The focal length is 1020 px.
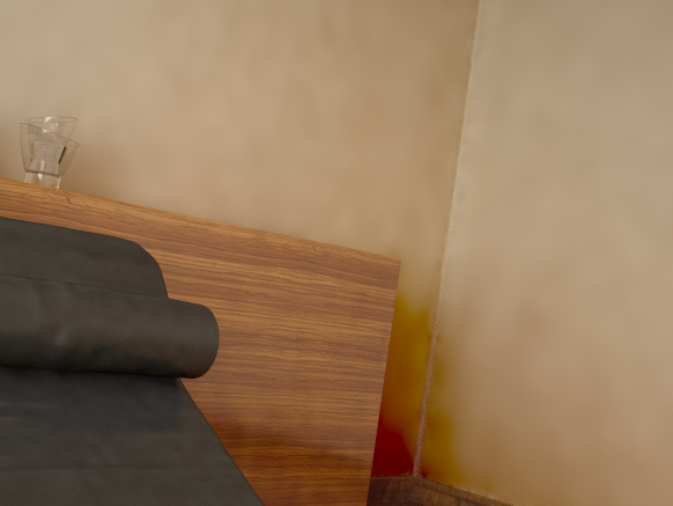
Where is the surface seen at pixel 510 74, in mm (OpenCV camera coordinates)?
(689, -707, 4045)

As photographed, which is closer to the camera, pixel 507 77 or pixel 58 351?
pixel 58 351

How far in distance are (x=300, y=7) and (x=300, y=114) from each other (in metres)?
0.37

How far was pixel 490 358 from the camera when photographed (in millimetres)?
3945

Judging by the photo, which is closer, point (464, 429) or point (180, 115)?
point (180, 115)

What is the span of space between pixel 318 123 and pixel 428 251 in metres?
0.79

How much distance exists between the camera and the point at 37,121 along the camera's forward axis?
2.46 m

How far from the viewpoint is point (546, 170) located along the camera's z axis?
3.88 m

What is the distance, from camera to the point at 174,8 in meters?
3.09

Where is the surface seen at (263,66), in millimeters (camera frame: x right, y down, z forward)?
(-245, -621, 3370)

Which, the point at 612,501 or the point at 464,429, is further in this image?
the point at 464,429

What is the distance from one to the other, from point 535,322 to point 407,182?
0.71 metres

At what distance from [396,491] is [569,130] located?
60.3 inches

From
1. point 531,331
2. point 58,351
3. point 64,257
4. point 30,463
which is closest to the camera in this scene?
point 30,463

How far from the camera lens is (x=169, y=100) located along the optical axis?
10.2 ft

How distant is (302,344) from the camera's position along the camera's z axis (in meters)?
2.98

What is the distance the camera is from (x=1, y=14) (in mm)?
2683

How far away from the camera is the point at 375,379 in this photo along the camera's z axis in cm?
323

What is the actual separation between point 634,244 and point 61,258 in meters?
2.40

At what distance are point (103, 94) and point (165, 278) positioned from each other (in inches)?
26.2

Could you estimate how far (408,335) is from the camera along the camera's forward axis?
4.02m

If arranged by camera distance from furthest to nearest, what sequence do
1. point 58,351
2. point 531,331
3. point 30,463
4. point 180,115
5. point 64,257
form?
point 531,331 → point 180,115 → point 64,257 → point 58,351 → point 30,463

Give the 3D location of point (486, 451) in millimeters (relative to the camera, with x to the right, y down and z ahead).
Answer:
(559, 738, 3908)
